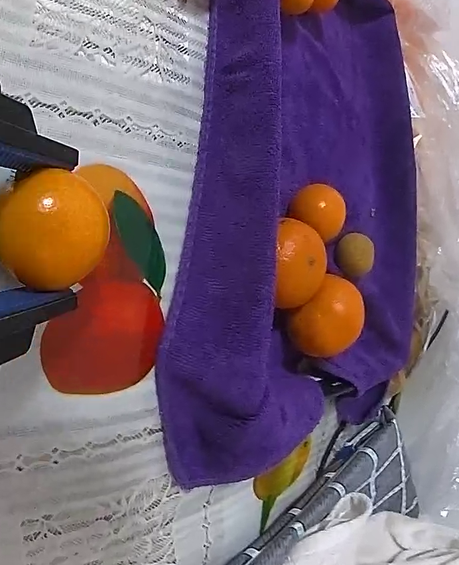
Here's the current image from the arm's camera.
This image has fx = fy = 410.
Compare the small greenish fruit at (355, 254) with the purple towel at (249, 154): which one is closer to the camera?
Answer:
The purple towel.
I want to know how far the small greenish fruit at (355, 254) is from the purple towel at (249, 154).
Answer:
About 12.2cm.
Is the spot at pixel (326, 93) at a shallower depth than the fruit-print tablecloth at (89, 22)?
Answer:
No.
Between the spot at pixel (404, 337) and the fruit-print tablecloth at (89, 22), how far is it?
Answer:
About 29.3cm.
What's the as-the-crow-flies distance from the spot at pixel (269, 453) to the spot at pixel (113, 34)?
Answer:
About 18.3cm.
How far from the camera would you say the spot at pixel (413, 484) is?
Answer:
About 32.3cm.
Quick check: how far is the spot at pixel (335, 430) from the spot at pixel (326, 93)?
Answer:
About 24.6cm.
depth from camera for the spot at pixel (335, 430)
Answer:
About 29.7cm.
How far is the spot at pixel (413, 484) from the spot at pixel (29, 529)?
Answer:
About 33.4cm.
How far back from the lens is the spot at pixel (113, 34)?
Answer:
About 13.5cm.
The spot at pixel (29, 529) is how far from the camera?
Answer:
About 11.8cm.
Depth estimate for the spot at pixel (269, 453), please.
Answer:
About 16.3cm.
